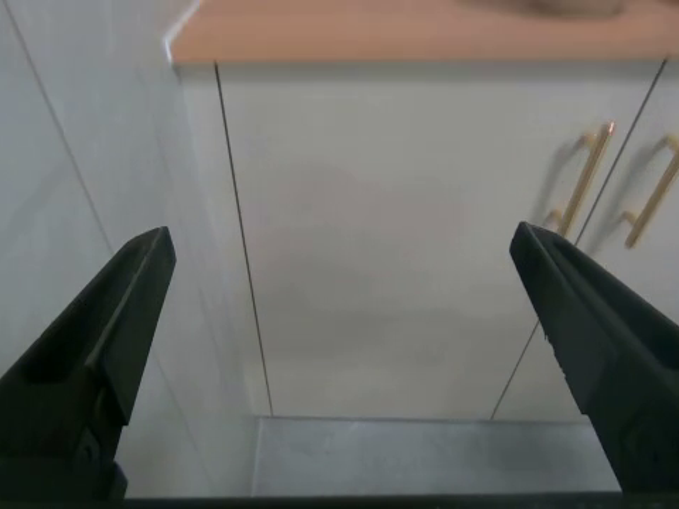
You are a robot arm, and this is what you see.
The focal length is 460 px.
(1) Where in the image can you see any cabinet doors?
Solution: x=410, y=156
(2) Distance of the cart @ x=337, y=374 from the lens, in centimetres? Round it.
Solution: The camera can't see the cart from here.
